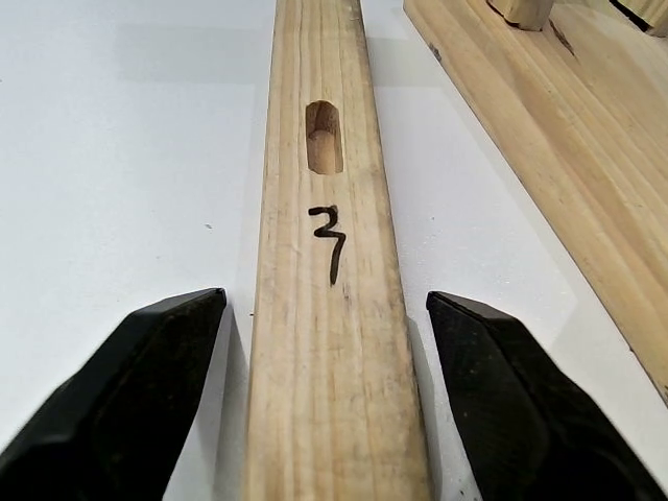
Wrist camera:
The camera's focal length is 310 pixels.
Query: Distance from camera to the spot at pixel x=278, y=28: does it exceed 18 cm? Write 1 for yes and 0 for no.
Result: 0
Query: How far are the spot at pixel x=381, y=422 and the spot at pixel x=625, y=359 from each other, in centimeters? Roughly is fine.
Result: ~10 cm
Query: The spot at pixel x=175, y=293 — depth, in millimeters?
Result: ~103 mm
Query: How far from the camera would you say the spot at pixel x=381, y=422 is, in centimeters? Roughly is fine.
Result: ~7 cm
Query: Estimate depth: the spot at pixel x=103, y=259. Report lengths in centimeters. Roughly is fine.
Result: ~11 cm
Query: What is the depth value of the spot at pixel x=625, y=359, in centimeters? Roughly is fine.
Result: ~11 cm
